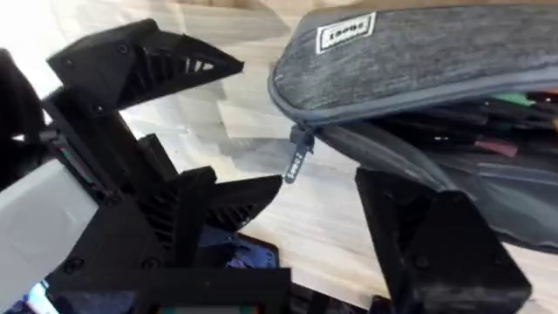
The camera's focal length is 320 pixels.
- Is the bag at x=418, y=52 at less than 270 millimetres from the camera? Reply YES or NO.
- YES
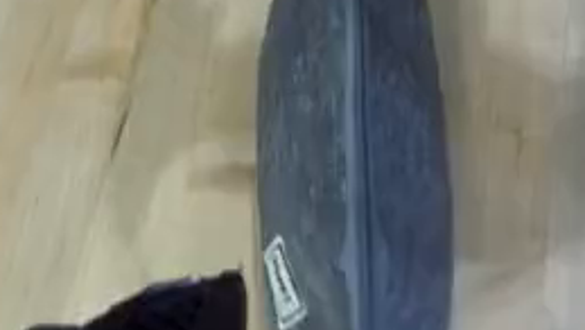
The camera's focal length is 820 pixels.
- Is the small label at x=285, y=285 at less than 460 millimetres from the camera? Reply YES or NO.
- YES
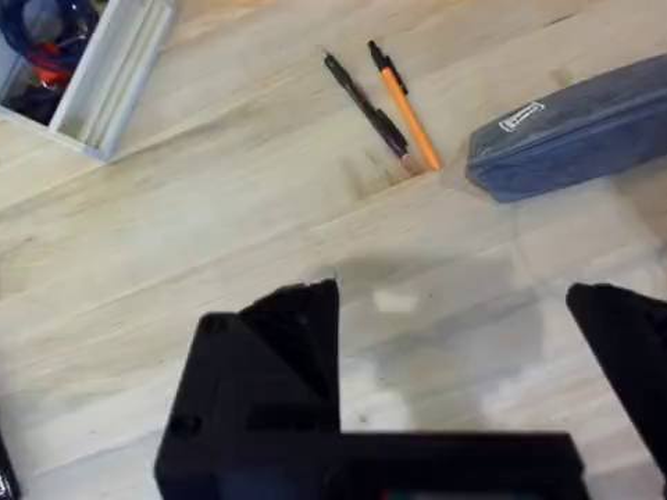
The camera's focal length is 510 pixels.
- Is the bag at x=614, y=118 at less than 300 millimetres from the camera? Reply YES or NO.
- NO
